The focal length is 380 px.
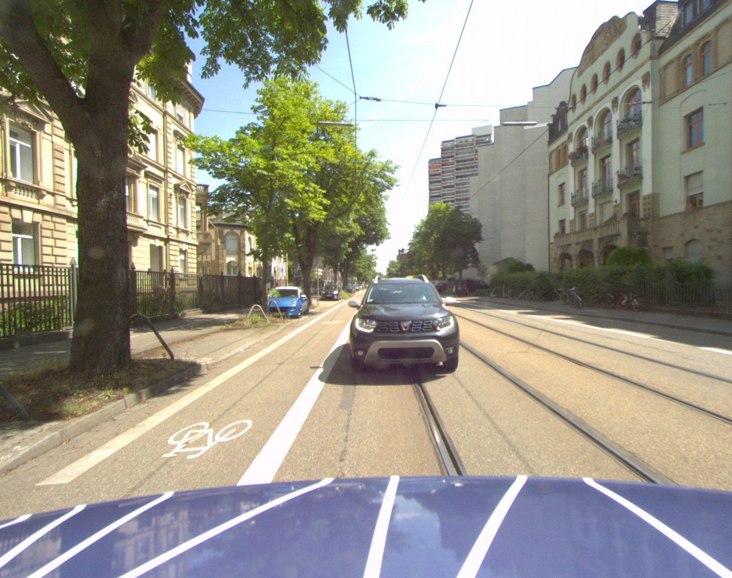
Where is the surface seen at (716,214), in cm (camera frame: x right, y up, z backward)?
(1817, 385, -1800)

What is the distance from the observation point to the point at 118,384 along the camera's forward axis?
19.6 feet

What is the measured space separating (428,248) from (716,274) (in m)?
47.2

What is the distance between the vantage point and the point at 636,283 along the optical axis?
664 inches

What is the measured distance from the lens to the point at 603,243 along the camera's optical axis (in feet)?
80.7

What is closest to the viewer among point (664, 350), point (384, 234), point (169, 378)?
point (169, 378)

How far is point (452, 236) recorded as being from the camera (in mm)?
50718

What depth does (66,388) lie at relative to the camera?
5.74 meters

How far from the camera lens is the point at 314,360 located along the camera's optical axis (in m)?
8.41

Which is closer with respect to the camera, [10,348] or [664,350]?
[664,350]

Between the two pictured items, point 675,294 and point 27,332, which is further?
point 675,294

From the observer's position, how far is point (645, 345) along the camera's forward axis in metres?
8.88

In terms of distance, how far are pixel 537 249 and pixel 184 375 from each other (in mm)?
43196

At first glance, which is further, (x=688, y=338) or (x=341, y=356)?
(x=688, y=338)

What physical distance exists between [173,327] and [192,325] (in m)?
0.67

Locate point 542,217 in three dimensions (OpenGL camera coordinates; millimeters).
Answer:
(20785, 8297, -42389)

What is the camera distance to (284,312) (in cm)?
1716

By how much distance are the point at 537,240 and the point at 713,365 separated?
3918cm

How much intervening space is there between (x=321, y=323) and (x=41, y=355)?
9117 millimetres

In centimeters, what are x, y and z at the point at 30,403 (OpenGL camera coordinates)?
(-426, -146, -518)

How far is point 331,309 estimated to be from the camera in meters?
25.3

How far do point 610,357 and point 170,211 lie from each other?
91.2ft

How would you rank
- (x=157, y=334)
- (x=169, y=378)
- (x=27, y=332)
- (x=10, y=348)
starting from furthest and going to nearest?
(x=157, y=334) → (x=27, y=332) → (x=10, y=348) → (x=169, y=378)
